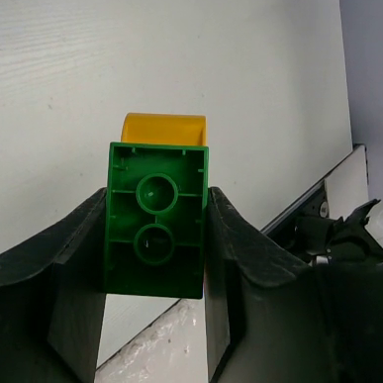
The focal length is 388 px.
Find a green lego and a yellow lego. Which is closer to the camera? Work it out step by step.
Green lego: at (156, 233), depth: about 12.8 cm
Yellow lego: at (164, 127), depth: about 14.9 cm
Comparison: 12.8 < 14.9
Closer: green lego
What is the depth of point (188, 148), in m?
0.130
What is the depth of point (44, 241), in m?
0.091
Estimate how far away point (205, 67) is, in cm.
46.1
